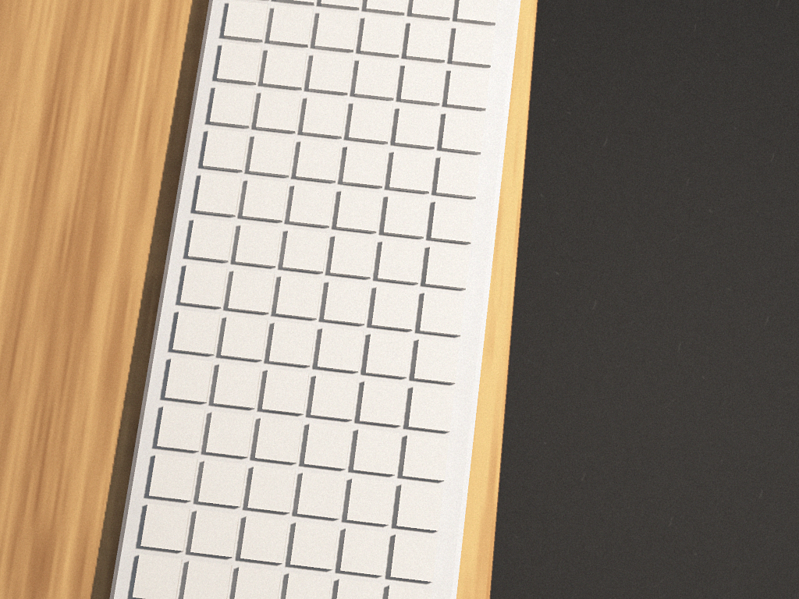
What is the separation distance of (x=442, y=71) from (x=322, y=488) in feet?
0.579

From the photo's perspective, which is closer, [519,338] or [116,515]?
[116,515]

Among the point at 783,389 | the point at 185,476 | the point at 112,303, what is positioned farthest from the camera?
the point at 783,389

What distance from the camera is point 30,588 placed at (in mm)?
495

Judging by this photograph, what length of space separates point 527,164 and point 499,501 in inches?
14.48

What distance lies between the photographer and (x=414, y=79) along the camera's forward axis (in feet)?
1.716

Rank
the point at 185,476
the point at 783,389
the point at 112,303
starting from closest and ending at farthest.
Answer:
the point at 185,476, the point at 112,303, the point at 783,389

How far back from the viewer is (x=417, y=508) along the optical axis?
484mm

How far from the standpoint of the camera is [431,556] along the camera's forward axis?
480mm

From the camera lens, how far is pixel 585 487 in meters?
1.321

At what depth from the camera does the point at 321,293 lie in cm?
50.6

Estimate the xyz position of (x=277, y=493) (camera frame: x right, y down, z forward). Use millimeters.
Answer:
(-47, 74, 486)

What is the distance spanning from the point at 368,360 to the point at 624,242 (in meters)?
0.922

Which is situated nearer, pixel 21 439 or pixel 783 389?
pixel 21 439

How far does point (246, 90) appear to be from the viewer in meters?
0.522

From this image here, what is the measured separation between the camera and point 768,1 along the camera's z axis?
1441 millimetres

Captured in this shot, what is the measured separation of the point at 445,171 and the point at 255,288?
90 millimetres

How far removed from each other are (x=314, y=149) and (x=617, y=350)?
34.85 inches

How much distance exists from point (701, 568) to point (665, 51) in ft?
1.860

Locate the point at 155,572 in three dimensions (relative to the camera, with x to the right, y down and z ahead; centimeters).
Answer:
(-9.2, 10.2, 47.9)

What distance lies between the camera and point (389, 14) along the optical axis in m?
0.533

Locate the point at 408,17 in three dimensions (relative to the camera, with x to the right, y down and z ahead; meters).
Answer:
(0.004, -0.118, 0.532)

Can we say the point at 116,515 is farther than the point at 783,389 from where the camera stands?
No
